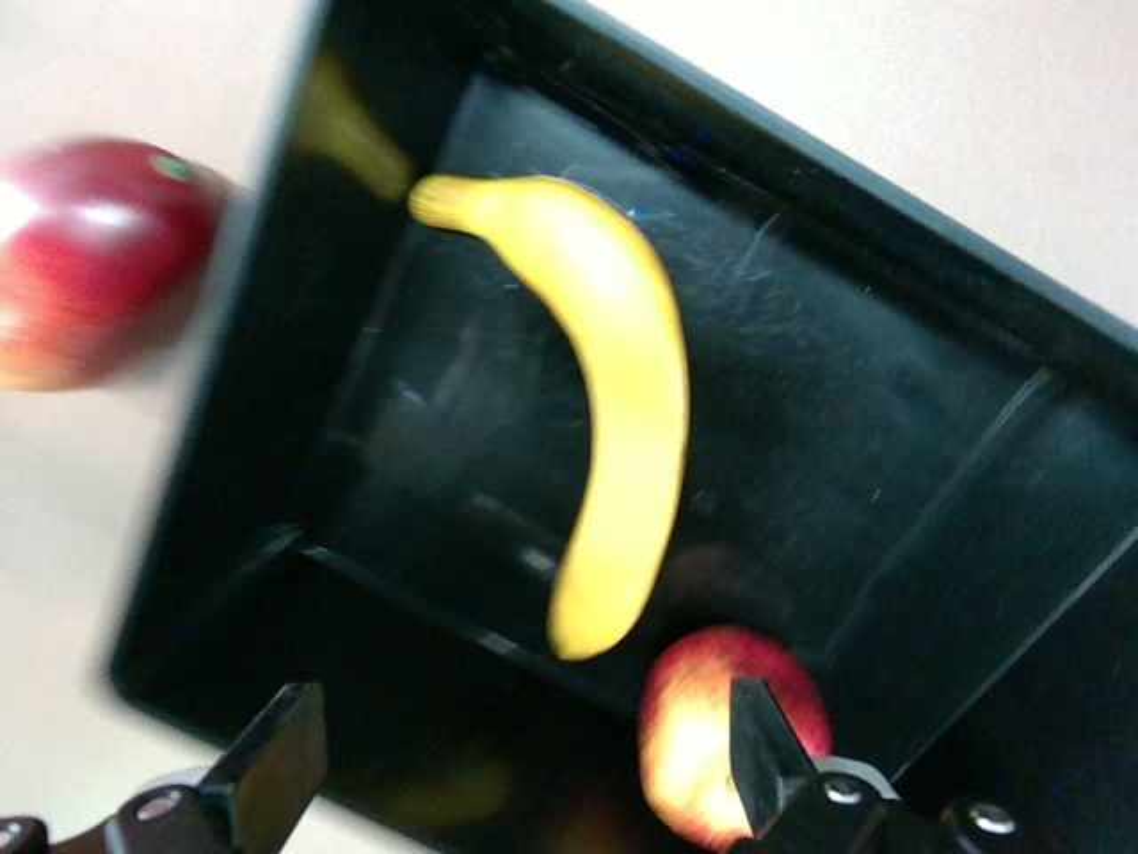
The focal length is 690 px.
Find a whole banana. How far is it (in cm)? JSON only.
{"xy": [623, 408], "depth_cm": 23.0}
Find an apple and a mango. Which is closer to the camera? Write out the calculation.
Apple: pixel (712, 737), depth ≈ 25.0 cm
Mango: pixel (91, 258), depth ≈ 21.8 cm
Compare the depths: 21.8 < 25.0
Closer: mango
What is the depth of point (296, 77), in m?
0.149
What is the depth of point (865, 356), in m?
0.255
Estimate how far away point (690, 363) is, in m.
0.262
